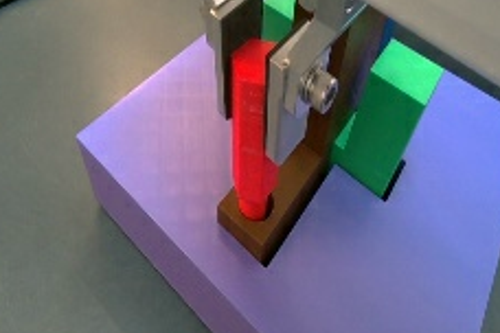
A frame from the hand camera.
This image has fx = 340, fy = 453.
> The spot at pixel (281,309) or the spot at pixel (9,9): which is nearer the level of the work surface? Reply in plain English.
The spot at pixel (9,9) is lower.
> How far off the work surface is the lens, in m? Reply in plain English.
The camera is at 0.212 m.
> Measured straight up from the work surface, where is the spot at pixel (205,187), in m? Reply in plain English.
It's 0.053 m up.
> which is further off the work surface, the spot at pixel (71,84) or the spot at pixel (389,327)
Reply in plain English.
It's the spot at pixel (389,327).
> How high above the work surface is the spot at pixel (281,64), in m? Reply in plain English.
Its height is 0.145 m.
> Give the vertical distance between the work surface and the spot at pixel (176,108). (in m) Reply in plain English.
Its height is 0.054 m.
